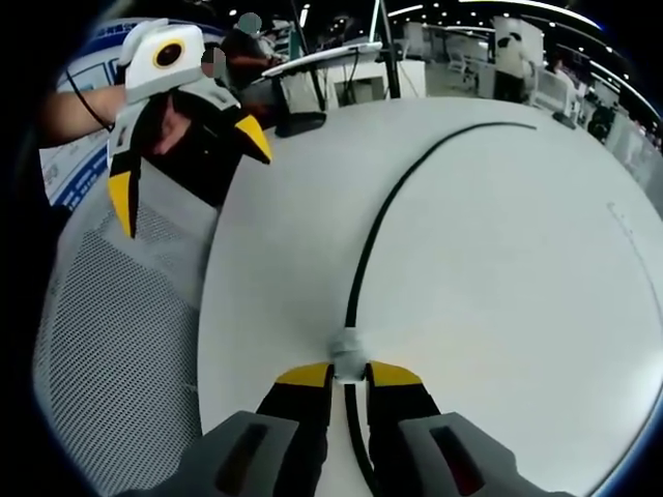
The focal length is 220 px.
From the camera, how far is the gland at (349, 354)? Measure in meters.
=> Somewhere near 0.111 meters.
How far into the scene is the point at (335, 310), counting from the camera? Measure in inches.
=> Approximately 5.9 inches.
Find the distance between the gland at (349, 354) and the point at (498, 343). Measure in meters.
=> The distance is about 0.100 meters.
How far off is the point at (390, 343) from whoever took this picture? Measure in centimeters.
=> About 12.9 centimeters from the camera.
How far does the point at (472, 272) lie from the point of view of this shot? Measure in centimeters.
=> The depth is 14.4 centimeters.
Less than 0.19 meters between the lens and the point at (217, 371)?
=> Yes
